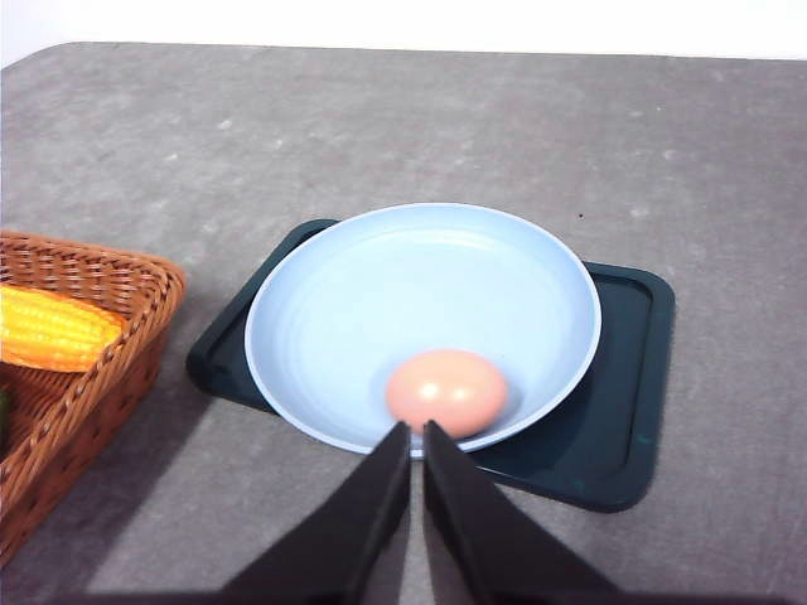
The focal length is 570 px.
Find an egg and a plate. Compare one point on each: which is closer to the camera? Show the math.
Egg: pixel (452, 387), depth ≈ 26.7 cm
Plate: pixel (396, 282), depth ≈ 37.5 cm
Depths: 26.7 < 37.5
Answer: egg
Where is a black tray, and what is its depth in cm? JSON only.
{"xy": [586, 456], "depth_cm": 27.8}
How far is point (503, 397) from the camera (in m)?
0.273
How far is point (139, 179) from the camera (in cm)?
52.7
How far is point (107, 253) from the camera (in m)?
0.341
